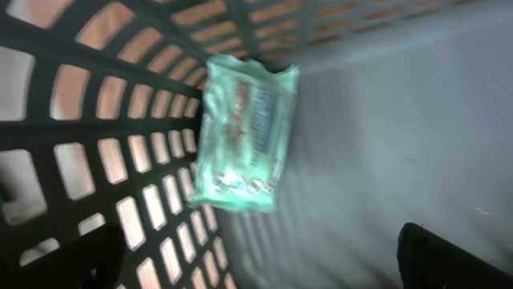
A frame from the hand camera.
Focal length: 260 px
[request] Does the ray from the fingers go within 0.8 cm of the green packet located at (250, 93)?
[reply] No
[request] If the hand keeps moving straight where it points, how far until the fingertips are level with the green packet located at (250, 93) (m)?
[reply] 0.126
